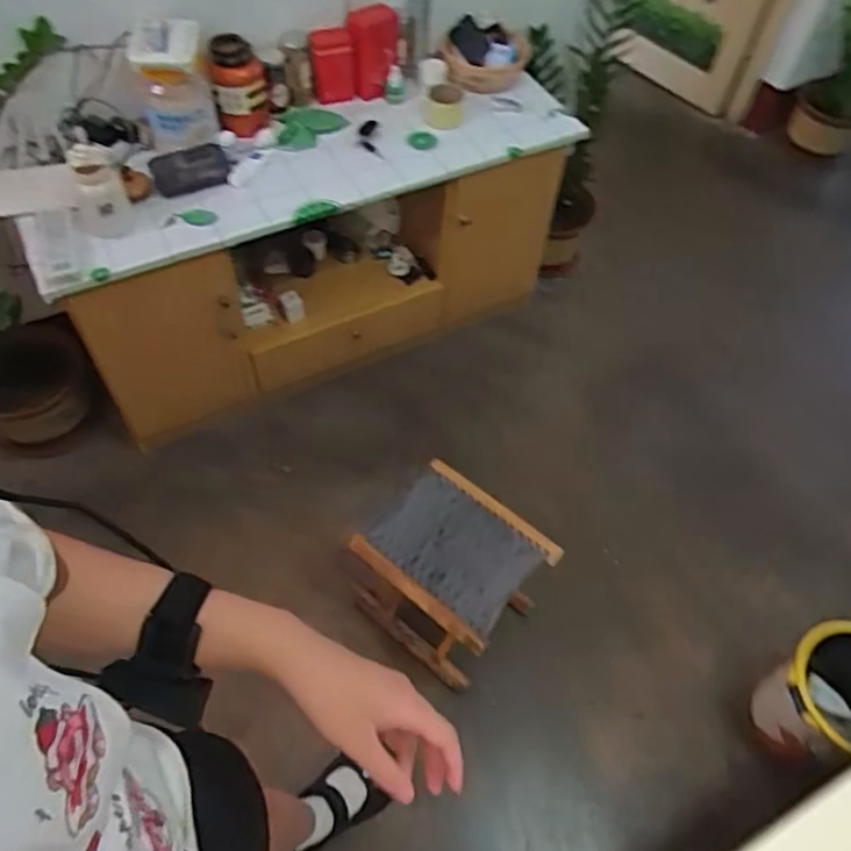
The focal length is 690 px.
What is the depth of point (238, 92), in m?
1.399
